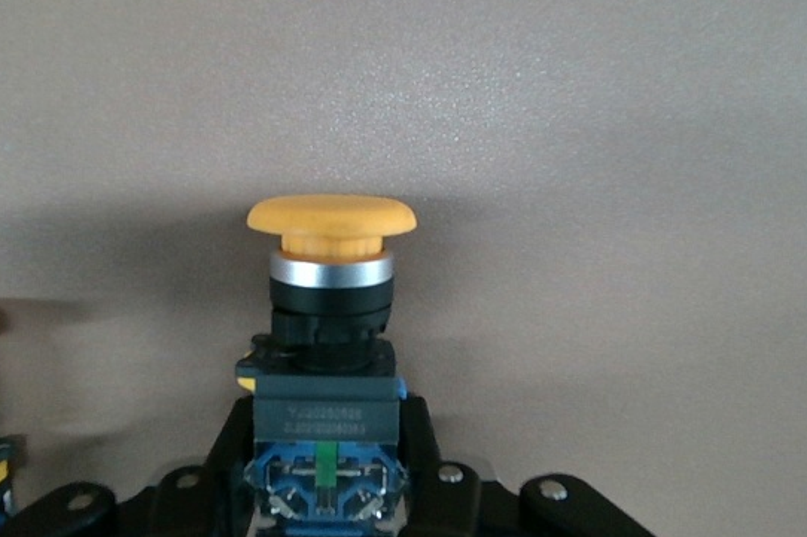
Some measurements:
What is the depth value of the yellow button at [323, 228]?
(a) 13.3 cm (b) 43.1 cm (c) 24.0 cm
a

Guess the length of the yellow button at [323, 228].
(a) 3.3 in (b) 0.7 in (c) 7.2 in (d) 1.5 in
d

